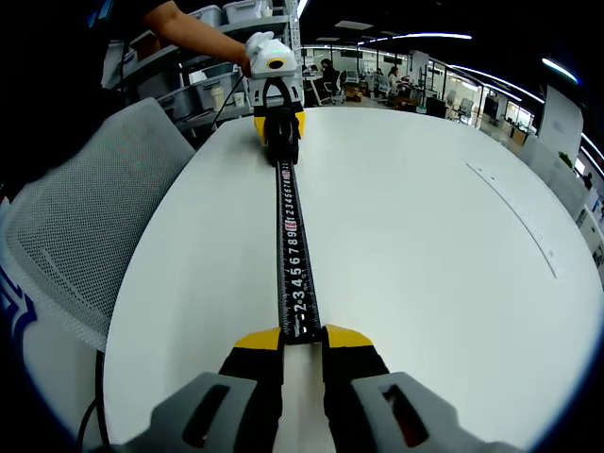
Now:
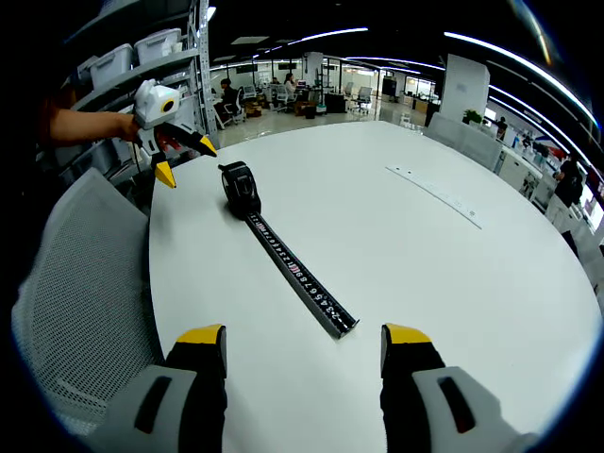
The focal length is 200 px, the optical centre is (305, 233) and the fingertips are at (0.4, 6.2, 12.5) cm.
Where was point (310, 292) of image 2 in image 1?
[289, 261]
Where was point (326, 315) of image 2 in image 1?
[287, 300]
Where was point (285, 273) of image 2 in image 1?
[278, 229]
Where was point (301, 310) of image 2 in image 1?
[271, 279]
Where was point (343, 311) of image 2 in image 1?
[313, 306]
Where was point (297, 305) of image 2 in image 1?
[271, 271]
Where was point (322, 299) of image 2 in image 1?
[298, 277]
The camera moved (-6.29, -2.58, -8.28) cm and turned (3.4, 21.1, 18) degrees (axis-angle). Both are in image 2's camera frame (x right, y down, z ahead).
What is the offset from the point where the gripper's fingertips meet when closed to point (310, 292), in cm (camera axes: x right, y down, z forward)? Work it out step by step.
In image 1: (289, 261)
Lens distortion: small
Corrected for the turn = (289, 261) rotated by (-3.4, -21.1, -18) degrees = (223, 293)
Disparity in x = 223 − 310 = -87 px
Pixels from centre = 223 − 305 = -82 px
Depth = (focal length × move right − pixels from centre × move ahead) ÷ disparity = (200 × (-6.29) − (-82) × (-8.28)) ÷ (-87) = (-1258 − 678.96) ÷ (-87) = -1936.96 ÷ (-87) = 22.3 cm
Right of the camera ≈ 0.5 cm
Down from the camera ≈ 6.8 cm
From the fingertips = (right, down, depth) − fingertips = (0.5, 6.8, 22.3) − (0.4, 6.2, 12.5) = (0.1, 0.6, 9.8) cm
Between the fingers? no
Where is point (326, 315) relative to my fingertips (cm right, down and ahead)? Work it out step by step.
In image 1: (287, 300)
Lens distortion: small
Corrected for the turn = (287, 300) rotated by (-3.4, -21.1, -18) degrees = (234, 335)
Disparity in x = 234 − 326 = -92 px
Pixels from centre = 234 − 305 = -71 px
Depth = (focal length × move right − pixels from centre × move ahead) ÷ disparity = (200 × (-6.29) − (-71) × (-8.28)) ÷ (-92) = (-1258 − 587.88) ÷ (-92) = -1845.88 ÷ (-92) = 20.1 cm
Right of the camera ≈ 2.2 cm
Down from the camera ≈ 8.8 cm
From the fingertips = (right, down, depth) − fingertips = (2.2, 8.8, 20.1) − (0.4, 6.2, 12.5) = (1.8, 2.6, 7.6) cm
Between the fingers? no
